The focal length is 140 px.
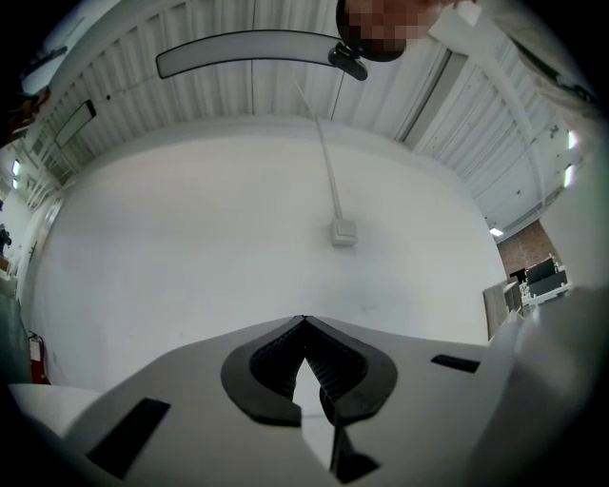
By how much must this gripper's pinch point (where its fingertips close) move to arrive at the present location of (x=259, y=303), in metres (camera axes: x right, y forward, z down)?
(-0.138, 0.276, 0.119)

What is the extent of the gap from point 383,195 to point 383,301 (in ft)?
1.728

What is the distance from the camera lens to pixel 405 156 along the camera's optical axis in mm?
989

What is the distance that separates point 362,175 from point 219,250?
30.47 inches

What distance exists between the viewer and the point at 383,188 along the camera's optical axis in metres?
0.697

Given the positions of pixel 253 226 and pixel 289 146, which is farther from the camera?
pixel 289 146

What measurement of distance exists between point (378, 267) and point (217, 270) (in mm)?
549

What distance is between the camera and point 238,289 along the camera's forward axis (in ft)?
1.293

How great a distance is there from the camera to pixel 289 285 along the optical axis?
0.422 meters

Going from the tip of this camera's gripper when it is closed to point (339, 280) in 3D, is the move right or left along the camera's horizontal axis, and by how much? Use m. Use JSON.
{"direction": "right", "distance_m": 0.104}

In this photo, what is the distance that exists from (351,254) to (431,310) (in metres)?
0.424

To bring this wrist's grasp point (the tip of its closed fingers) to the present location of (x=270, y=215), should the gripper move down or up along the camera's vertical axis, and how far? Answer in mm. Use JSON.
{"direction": "up", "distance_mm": 161}

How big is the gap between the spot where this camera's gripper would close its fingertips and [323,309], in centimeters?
33.0

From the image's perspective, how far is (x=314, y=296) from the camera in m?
0.418

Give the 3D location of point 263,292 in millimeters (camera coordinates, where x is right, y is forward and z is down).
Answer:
(-122, 402, 142)

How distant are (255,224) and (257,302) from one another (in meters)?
0.269

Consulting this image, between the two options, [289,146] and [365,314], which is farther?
[289,146]

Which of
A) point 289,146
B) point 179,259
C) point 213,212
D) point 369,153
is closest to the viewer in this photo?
point 179,259

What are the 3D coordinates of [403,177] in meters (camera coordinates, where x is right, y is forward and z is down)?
(0.670, 0.806, -0.452)

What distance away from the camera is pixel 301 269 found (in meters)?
0.448

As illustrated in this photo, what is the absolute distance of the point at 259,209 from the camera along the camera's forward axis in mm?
524

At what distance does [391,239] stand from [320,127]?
0.996 meters

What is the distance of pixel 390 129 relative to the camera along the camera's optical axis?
3.546 ft

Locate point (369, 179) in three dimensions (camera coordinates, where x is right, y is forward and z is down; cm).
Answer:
(35.9, 71.5, -36.0)

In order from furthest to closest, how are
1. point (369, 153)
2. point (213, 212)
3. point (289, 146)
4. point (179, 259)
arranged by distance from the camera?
point (369, 153)
point (289, 146)
point (213, 212)
point (179, 259)

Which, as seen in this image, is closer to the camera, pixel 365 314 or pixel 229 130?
pixel 365 314

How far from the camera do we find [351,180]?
682 millimetres
